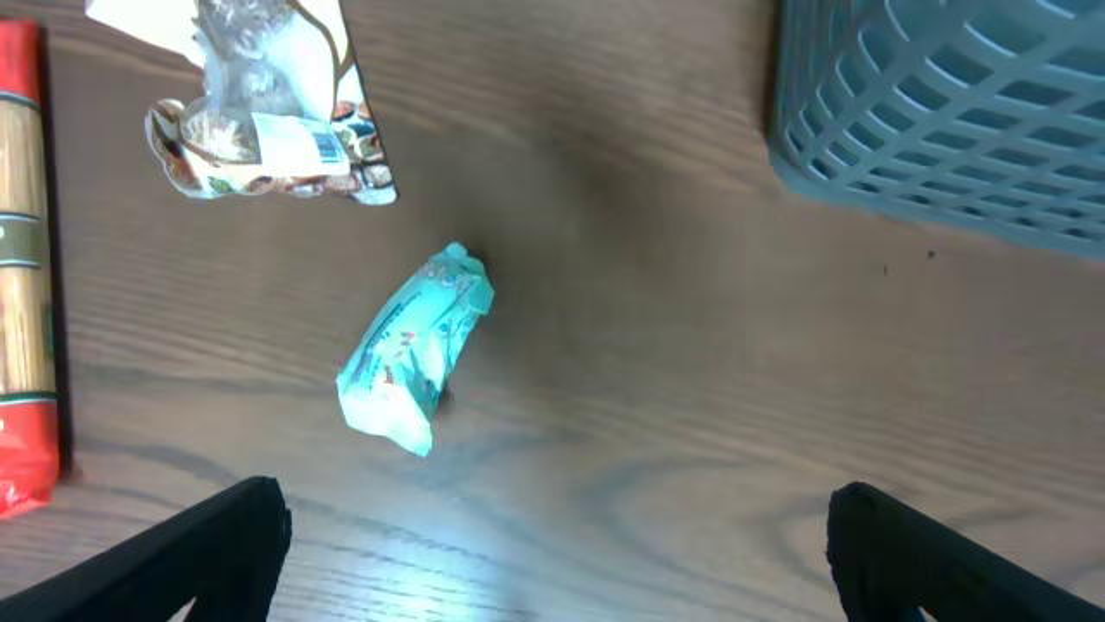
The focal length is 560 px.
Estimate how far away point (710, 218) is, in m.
0.384
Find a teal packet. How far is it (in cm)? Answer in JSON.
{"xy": [401, 363], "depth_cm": 29.3}
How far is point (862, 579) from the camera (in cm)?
8.4
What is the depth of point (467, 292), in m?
0.304
